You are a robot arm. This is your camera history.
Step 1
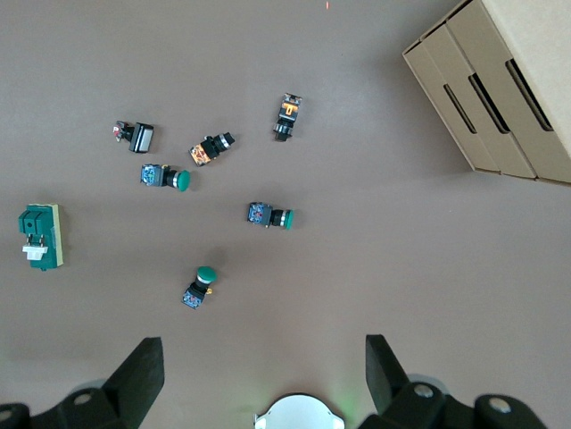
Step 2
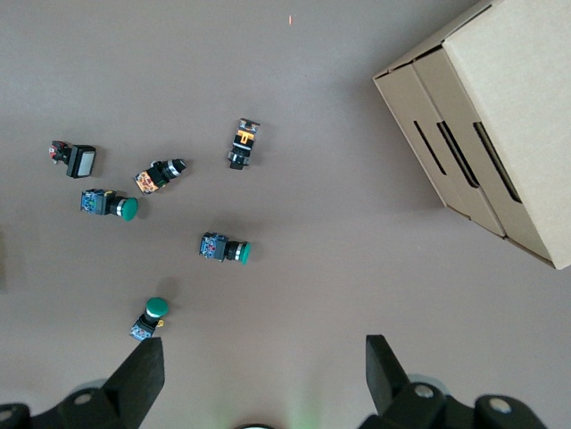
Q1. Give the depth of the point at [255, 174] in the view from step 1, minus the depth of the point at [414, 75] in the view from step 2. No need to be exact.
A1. 26 centimetres

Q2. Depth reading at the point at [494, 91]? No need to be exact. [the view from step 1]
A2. 41 centimetres

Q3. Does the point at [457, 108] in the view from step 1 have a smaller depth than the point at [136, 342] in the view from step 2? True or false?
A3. True

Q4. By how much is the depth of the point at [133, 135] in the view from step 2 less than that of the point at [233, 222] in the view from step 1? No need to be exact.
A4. 10 centimetres

